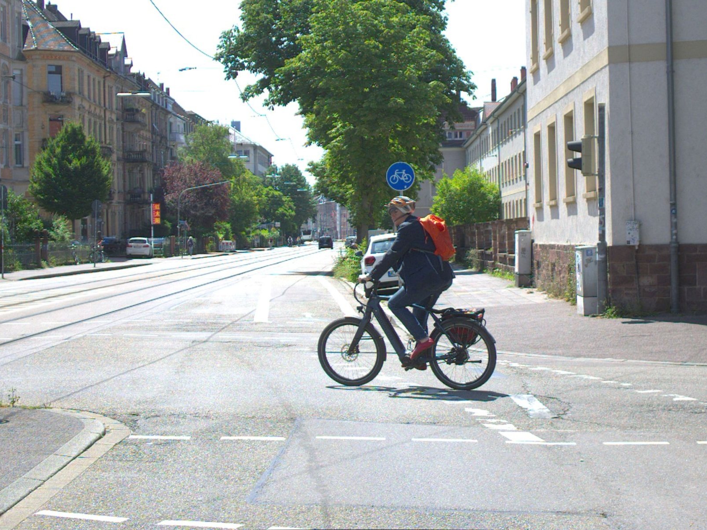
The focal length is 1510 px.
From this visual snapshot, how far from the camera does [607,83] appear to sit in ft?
80.0

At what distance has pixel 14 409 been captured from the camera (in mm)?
12597

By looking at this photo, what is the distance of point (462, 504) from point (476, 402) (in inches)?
188

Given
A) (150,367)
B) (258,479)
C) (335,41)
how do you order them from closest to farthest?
(258,479)
(150,367)
(335,41)

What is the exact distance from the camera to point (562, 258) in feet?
103

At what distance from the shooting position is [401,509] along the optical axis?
8603mm

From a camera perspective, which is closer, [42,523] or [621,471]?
[42,523]

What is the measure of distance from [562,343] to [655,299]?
2.79m

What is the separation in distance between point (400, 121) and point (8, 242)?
22.5 meters

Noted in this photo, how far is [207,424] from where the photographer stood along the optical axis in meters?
12.1

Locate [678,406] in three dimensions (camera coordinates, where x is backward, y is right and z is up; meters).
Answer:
(-13.33, 2.87, -1.24)

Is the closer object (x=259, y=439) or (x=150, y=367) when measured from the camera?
(x=259, y=439)

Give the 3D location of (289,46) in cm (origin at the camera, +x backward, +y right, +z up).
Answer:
(-6149, -259, 884)

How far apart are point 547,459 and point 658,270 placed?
13.0 meters

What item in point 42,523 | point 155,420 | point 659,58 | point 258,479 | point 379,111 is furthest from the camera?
point 379,111

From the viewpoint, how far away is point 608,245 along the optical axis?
81.4ft

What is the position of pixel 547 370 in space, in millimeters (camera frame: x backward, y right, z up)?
(-16969, 2176, -1174)

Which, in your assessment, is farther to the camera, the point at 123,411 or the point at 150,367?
the point at 150,367

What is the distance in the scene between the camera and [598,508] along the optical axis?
8.68m

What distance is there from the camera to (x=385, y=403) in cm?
1366

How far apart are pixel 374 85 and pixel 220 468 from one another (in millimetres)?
42224

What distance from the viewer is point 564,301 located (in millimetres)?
28175

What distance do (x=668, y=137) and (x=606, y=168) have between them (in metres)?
2.95
